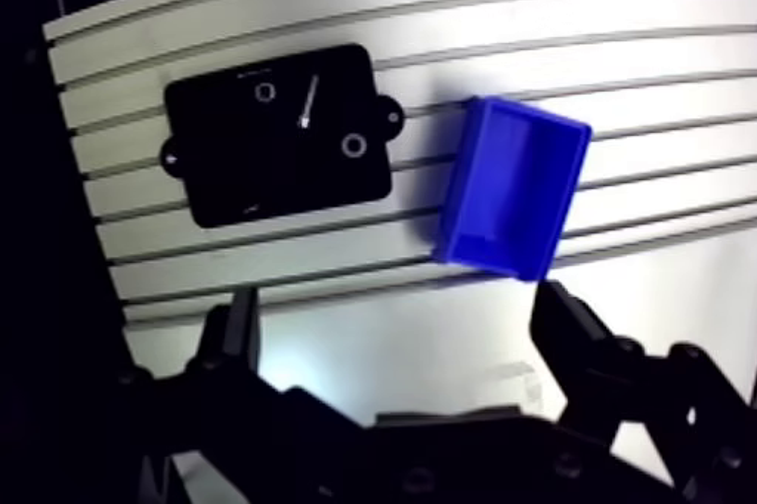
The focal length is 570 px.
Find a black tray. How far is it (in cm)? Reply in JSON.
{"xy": [241, 185], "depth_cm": 55.3}
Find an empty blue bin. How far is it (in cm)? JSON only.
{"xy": [512, 185], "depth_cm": 53.8}
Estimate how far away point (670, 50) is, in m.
0.473
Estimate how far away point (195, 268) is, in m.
0.601
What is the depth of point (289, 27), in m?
0.518
